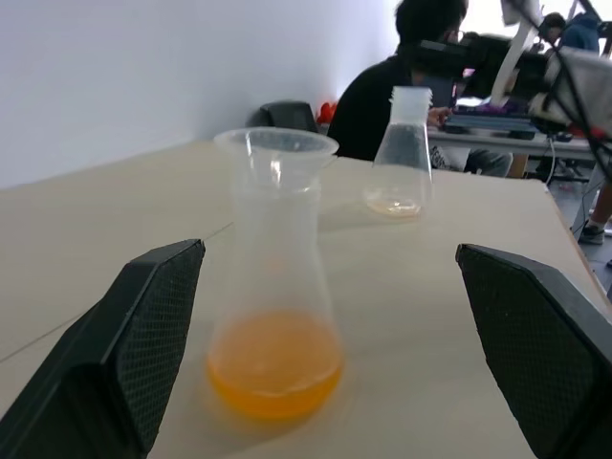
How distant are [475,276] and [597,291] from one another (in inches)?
15.01

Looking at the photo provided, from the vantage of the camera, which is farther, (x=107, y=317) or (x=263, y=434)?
(x=263, y=434)

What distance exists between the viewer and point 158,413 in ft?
0.231

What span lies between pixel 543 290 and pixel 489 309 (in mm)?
17

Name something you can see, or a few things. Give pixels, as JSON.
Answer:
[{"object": "person", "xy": [397, 81]}, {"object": "funnel", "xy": [275, 154]}]

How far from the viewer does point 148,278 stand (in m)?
0.069

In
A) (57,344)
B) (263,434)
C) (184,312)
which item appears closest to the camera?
(57,344)

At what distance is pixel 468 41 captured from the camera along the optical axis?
30.3cm

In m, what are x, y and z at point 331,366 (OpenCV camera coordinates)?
(0.016, 0.088, 0.243)

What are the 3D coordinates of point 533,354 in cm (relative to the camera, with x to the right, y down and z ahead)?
(4.2, 2.3, 6.8)

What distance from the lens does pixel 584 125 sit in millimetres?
290

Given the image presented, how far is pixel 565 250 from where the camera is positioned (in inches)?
18.37

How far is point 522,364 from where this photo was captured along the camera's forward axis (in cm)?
7.1

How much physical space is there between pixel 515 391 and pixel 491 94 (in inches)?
11.73

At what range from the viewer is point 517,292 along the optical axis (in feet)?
0.244

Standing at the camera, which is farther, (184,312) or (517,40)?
(517,40)

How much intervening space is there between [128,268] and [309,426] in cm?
18.0

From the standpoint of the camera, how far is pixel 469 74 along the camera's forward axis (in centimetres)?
30.9
